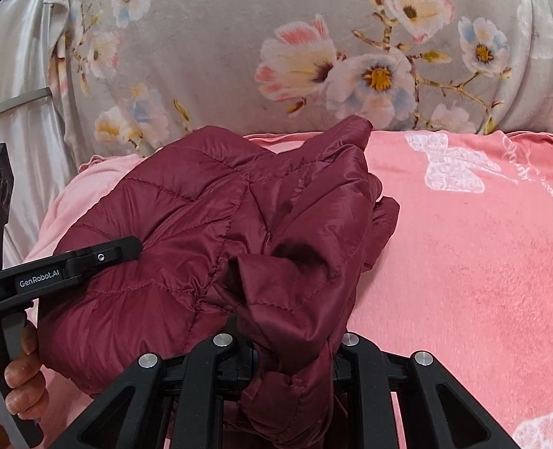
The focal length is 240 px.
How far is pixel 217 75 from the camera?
18.27 inches

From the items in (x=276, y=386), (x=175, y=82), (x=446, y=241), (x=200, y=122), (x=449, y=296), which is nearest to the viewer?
(x=276, y=386)

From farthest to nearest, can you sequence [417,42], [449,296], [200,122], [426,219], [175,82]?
[200,122] > [175,82] > [417,42] > [426,219] > [449,296]

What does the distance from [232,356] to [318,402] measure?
32mm

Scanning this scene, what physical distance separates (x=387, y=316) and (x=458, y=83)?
0.567m

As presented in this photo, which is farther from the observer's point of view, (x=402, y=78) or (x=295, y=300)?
(x=402, y=78)

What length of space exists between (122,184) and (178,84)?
1.458 feet

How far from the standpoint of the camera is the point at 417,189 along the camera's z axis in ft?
1.022

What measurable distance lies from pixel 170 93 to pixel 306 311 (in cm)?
63.1

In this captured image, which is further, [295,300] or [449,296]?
[449,296]

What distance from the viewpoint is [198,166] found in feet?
0.595

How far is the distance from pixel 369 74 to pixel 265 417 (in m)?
0.561

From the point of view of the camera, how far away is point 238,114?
0.535m

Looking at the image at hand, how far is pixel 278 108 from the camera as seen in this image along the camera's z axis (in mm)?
509

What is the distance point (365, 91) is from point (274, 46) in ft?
0.712

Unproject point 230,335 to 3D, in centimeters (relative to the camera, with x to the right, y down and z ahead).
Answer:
(-1.6, 3.8, 7.8)

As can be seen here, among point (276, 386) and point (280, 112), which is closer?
point (276, 386)

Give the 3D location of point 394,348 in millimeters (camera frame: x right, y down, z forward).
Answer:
(84, 89, 145)

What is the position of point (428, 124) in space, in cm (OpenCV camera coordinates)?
(37.1, -25.1, 48.4)

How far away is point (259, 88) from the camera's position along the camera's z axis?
47.5cm

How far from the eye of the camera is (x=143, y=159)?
61.4 cm

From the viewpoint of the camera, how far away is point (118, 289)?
123 mm

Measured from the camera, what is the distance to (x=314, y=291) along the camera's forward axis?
7.9cm
